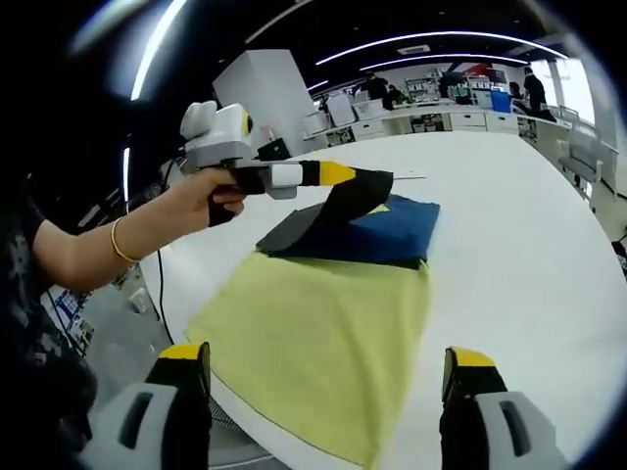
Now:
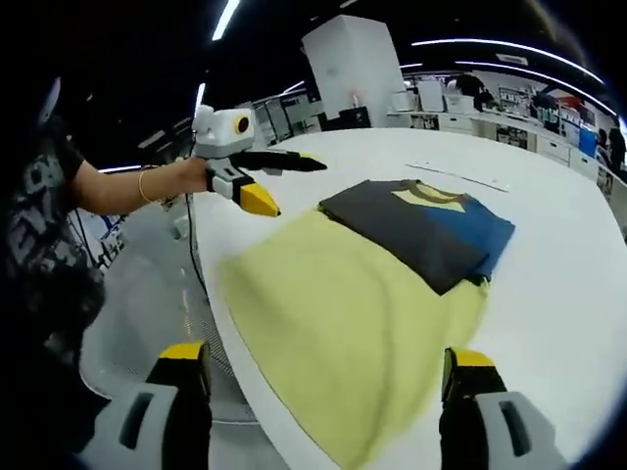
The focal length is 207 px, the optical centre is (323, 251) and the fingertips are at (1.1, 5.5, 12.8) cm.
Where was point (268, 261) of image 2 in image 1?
[228, 311]
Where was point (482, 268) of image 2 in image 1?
[417, 252]
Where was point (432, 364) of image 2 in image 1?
[397, 349]
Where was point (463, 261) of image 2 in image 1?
[397, 252]
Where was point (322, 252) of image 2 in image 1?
[271, 287]
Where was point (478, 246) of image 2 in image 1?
[408, 234]
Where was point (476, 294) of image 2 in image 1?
[417, 278]
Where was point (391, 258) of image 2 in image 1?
[332, 270]
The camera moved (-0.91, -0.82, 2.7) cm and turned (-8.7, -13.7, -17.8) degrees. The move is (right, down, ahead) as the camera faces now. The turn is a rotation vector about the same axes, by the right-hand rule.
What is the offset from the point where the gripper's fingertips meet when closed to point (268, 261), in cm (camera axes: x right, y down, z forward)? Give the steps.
Match in image 1: (228, 311)
Lens distortion: small
Corrected for the turn = (228, 311) rotated by (8.7, 13.7, 17.8) degrees = (276, 254)
Parallax in x = 276 - 268 = 8 px, too small to triangulate
Depth ≈ 32.8 cm
Right of the camera = (x - centre x) × depth / focal length = (268 - 323) × 32.8 / 207 = -8.7 cm
Down from the camera = (y - centre y) × depth / focal length = (261 - 251) × 32.8 / 207 = 1.6 cm
From the fingertips = (right, down, depth) - fingertips = (-8.7, 1.6, 32.8) - (1.1, 5.5, 12.8) = (-9.8, -3.9, 20.0) cm
Between the fingers? no
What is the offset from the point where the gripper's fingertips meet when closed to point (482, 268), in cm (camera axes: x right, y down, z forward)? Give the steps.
Match in image 1: (417, 252)
Lens distortion: too large to triangulate
Depth ≈ 19.1 cm
Right of the camera ≈ 18.8 cm
Down from the camera ≈ 2.0 cm
From the fingertips = (right, down, depth) - fingertips = (18.8, 2.0, 19.1) - (1.1, 5.5, 12.8) = (17.7, -3.5, 6.3) cm
Between the fingers? no
